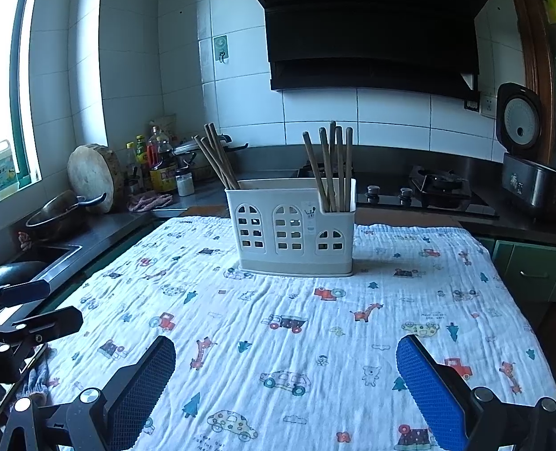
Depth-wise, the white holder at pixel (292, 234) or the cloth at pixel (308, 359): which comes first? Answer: the cloth
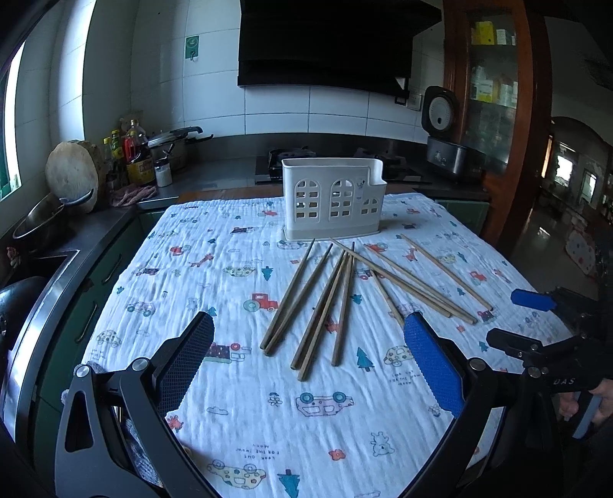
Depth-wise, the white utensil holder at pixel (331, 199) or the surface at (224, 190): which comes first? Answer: the white utensil holder at pixel (331, 199)
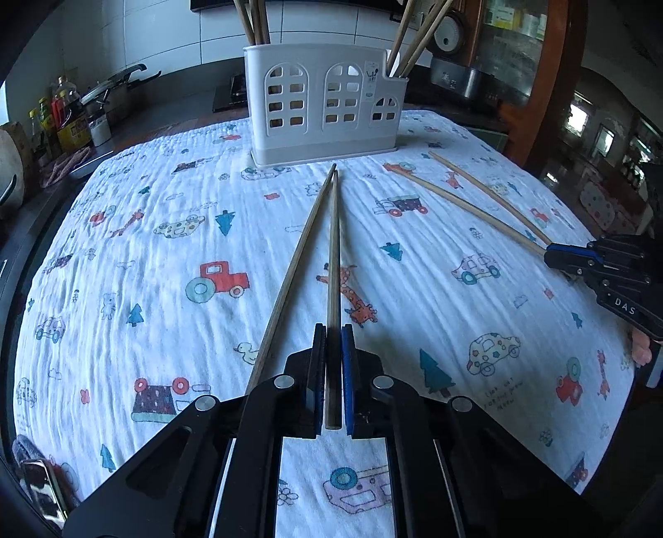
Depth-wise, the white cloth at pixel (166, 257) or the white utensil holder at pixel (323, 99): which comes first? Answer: the white cloth
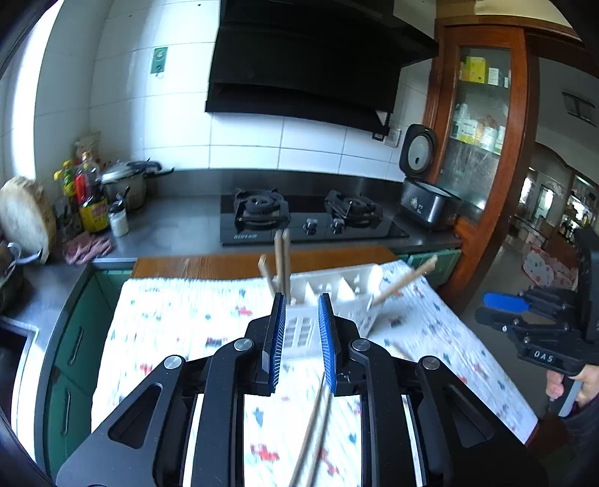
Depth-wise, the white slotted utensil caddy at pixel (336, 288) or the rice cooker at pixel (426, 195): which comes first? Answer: the white slotted utensil caddy
